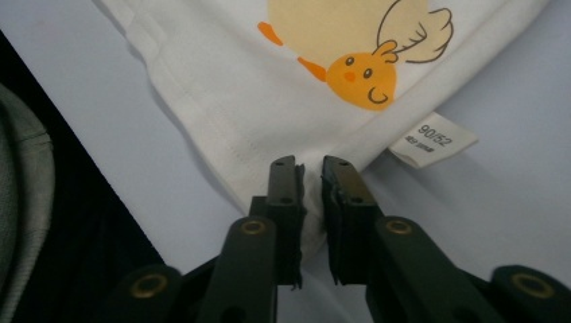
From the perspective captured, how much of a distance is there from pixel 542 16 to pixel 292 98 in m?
0.119

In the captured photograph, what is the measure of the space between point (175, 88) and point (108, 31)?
0.214 feet

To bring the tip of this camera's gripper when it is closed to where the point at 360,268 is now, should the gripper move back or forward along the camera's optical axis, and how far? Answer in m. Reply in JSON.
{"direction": "back", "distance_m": 0.036}

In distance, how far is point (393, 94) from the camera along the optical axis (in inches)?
4.37

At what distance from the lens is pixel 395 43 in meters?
0.131

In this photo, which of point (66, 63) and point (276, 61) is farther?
point (66, 63)

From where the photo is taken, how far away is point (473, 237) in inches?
4.50

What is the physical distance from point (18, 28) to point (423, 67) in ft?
0.671

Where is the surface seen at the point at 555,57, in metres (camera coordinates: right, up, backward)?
(0.115, 0.044, -0.124)

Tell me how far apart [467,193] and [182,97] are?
0.123 m

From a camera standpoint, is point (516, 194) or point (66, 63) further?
point (66, 63)

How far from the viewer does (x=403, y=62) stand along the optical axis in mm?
128

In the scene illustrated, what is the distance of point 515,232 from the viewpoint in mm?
111

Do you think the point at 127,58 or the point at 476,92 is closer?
the point at 476,92

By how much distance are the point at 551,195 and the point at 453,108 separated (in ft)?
0.164

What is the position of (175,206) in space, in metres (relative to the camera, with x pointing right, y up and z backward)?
(-0.048, -0.020, -0.129)

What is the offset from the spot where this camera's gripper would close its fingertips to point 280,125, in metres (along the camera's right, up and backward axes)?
(-0.010, 0.020, -0.003)

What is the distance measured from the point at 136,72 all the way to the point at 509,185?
176 mm

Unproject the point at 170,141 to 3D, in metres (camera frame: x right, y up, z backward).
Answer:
(-0.054, 0.009, -0.137)

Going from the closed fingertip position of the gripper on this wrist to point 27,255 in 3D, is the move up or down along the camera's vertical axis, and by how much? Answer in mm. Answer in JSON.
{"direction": "down", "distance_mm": 64}

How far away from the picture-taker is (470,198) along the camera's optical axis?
118mm

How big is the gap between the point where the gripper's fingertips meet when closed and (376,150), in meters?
0.027

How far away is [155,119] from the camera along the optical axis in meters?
0.142

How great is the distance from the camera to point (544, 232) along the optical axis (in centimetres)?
10.9

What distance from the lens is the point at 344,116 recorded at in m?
0.115
